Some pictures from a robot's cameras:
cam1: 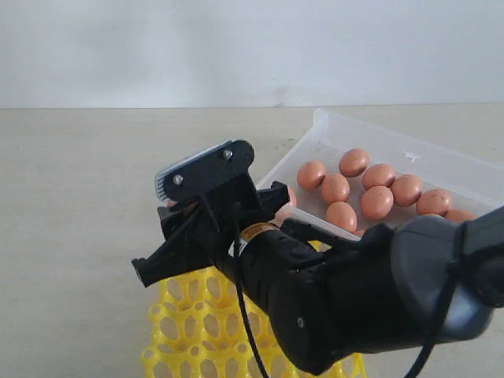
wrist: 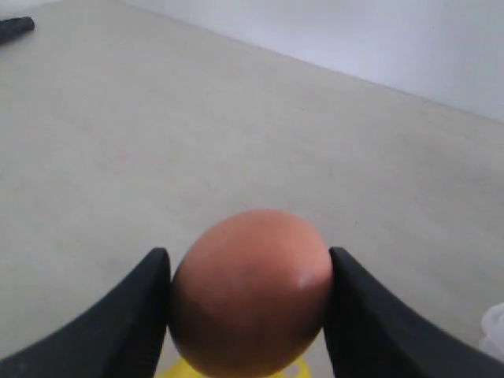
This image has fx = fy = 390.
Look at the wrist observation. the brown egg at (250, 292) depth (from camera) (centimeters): 9.0
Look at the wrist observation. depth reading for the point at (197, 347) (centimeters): 9.4
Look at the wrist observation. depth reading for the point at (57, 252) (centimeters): 28.7
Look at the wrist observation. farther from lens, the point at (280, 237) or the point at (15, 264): point at (15, 264)
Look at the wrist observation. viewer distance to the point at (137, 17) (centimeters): 72.1
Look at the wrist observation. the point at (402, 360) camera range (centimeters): 6.6
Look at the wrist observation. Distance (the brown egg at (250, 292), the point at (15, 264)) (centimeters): 25.4
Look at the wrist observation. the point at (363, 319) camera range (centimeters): 8.6
